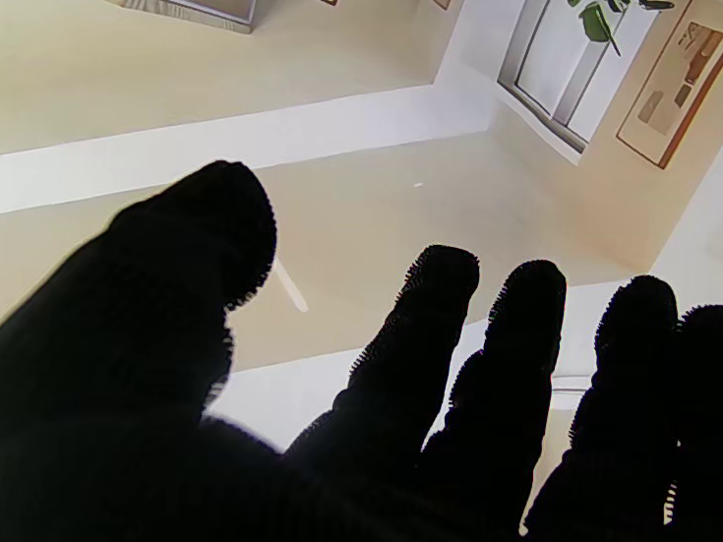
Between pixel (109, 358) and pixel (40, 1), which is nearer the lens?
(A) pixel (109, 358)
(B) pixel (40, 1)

A

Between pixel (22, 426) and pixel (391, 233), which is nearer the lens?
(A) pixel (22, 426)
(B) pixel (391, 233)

A

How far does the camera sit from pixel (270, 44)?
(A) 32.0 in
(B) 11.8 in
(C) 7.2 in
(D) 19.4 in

D

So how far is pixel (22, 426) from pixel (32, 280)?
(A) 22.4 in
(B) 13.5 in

A

